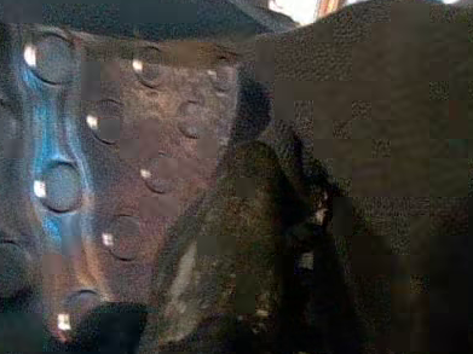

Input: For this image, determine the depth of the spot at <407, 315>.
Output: 0.068 metres
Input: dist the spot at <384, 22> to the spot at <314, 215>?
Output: 0.031 metres
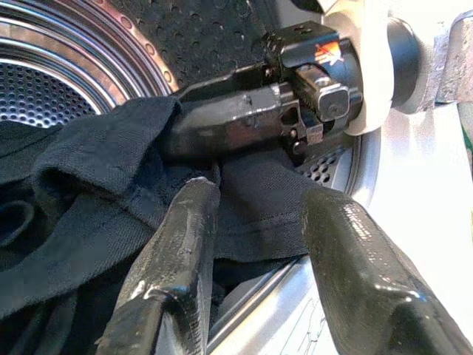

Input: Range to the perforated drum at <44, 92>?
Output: 0.553 metres
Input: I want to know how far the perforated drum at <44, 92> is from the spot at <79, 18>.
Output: 0.157 metres
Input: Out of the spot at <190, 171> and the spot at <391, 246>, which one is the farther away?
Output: the spot at <190, 171>
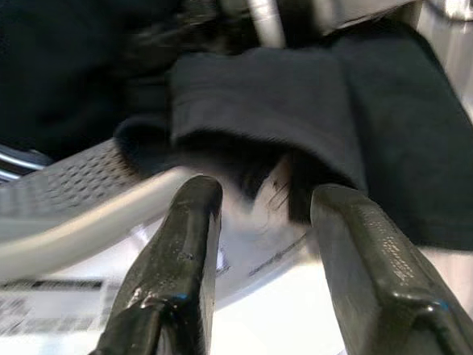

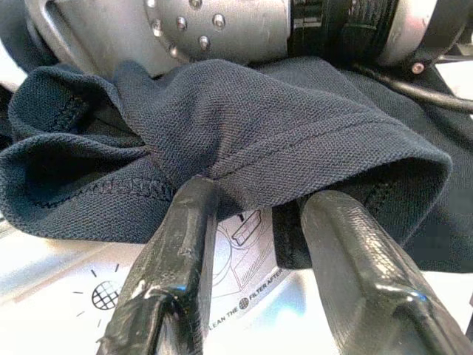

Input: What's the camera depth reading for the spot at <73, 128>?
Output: 0.120 metres
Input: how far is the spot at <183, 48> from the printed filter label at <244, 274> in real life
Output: 0.116 metres
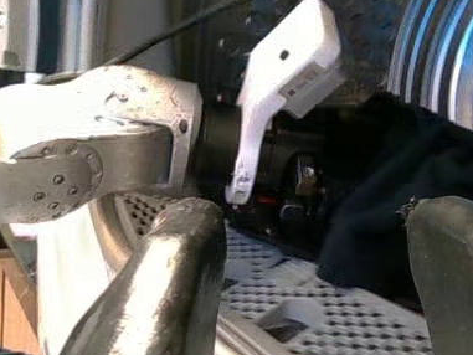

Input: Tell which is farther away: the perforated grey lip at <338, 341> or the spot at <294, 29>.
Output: the spot at <294, 29>
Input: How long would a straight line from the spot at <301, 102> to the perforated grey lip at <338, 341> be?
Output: 0.118 metres
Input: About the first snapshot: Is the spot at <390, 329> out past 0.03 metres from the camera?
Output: yes
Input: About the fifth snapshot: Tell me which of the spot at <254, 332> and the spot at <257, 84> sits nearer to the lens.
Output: the spot at <254, 332>
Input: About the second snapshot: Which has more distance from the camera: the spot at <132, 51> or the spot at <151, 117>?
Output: the spot at <132, 51>
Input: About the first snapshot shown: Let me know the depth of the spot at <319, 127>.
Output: 0.067 metres
